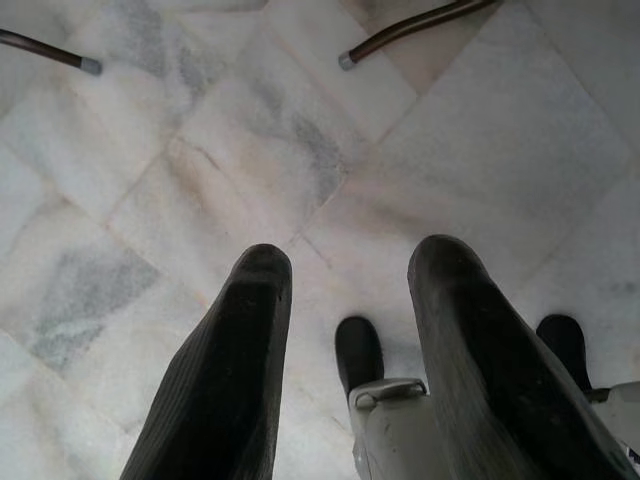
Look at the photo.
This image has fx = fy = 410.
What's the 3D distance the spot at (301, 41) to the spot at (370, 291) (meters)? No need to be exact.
0.44

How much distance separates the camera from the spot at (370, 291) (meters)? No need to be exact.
0.66

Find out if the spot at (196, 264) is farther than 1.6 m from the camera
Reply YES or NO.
NO

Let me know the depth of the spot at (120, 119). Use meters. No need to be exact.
0.70

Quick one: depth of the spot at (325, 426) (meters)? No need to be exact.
0.65

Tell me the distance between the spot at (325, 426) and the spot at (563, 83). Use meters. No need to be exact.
0.67

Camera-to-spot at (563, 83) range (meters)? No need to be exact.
0.65

